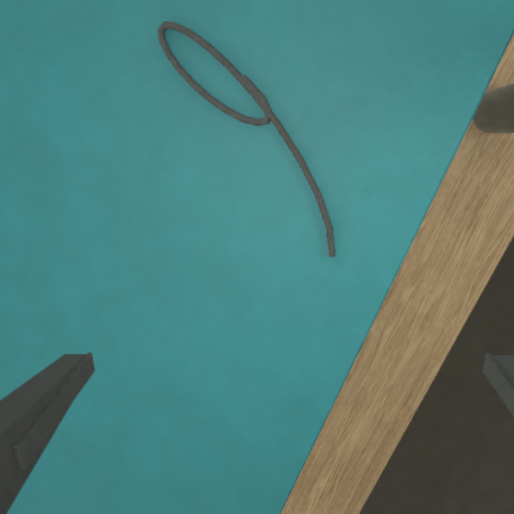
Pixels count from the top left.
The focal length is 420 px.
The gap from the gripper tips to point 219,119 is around 29.0 cm.
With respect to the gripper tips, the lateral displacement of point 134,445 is 16.9 cm to the left.
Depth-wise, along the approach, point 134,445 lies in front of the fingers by 26.7 cm.
